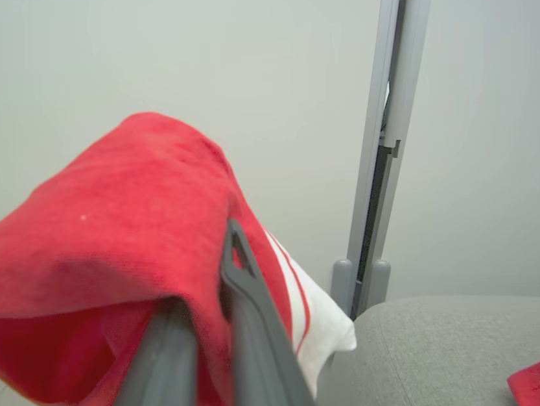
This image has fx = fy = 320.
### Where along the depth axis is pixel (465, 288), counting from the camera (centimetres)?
77.5

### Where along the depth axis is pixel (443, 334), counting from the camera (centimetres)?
37.5

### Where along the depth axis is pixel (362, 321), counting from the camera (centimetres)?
44.9

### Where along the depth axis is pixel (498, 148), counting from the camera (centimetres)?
65.4

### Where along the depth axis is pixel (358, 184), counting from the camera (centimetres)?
67.1

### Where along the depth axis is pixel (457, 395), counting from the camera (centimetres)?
30.2

